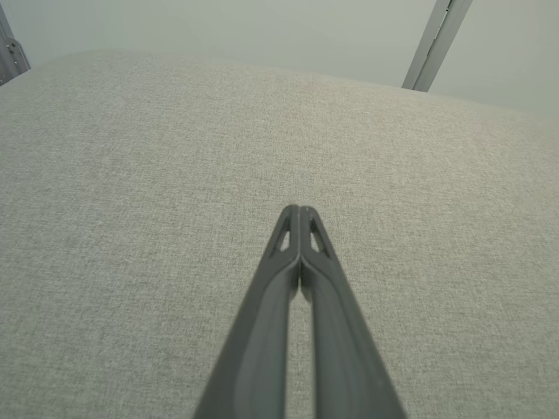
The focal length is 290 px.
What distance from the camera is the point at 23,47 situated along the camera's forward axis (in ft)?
2.07

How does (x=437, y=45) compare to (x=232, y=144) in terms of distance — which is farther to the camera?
(x=437, y=45)

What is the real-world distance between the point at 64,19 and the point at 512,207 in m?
0.85

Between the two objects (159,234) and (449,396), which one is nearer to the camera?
(449,396)

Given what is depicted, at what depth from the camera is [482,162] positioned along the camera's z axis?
0.866 feet

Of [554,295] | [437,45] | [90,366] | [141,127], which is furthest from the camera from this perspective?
[437,45]

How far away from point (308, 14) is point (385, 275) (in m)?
0.60

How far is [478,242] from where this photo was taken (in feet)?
0.65

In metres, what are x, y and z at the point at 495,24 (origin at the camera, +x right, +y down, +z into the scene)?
(0.460, -0.395, 0.560)

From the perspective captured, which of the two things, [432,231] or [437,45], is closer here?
[432,231]

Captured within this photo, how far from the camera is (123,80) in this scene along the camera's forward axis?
12.04 inches

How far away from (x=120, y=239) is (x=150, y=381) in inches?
3.23

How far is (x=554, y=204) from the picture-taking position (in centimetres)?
23.4

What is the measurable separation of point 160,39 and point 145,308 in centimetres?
65.9

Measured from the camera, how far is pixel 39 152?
21.7 cm

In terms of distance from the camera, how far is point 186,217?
0.19 meters

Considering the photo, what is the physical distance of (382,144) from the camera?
0.867ft

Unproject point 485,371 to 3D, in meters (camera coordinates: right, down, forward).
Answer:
(0.111, 0.088, 0.149)

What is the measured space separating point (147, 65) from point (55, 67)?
0.356ft

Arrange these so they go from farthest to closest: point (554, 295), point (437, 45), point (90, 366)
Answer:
point (437, 45)
point (554, 295)
point (90, 366)

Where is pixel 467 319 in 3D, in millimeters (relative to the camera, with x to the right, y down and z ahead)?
(111, 65, 164)

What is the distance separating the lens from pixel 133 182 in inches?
8.03

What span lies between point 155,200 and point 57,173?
0.08 m
